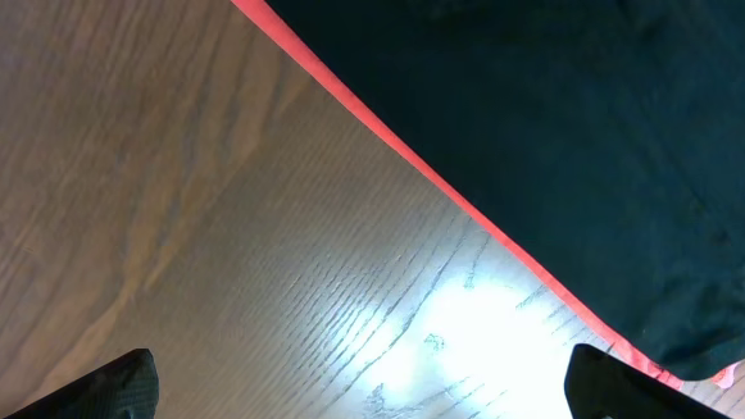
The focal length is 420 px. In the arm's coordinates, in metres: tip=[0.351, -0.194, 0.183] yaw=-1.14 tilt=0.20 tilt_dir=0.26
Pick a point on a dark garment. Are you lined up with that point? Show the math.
Dark garment: at (582, 108)
Going straight down, the gripper lands at: (349, 215)
Gap right in the picture ≈ 0.148 m
Gap up in the picture ≈ 0.072 m
Picture right, in the arm's axes = (cos(yaw), sin(yaw)) = (cos(-1.14), sin(-1.14)) = (0.418, -0.909)
Picture up, in the arm's axes = (-sin(yaw), cos(yaw)) = (0.909, 0.418)
Move = gap right × picture right + gap up × picture up = 0.148 × (0.418, -0.909) + 0.072 × (0.909, 0.418) = (0.127, -0.104) m
Target = tip + move = (0.351, -0.194) + (0.127, -0.104) = (0.478, -0.298) m
Length of the move = √(0.127² + (-0.104)²) = 0.164 m
Lined up (within 0.02 m)? 0.164 ≥ 0.02, so no
